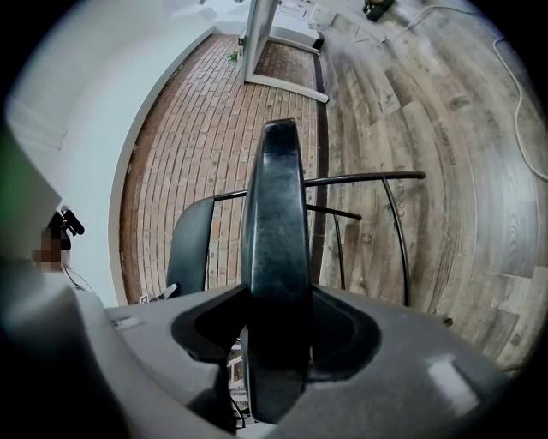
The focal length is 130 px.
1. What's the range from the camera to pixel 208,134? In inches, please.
27.8
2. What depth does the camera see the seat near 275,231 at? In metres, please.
0.098
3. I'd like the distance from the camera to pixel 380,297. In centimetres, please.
41.3
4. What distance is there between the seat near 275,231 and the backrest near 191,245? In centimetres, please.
44.4
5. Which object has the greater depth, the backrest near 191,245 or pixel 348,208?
pixel 348,208
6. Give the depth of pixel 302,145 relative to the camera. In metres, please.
0.853
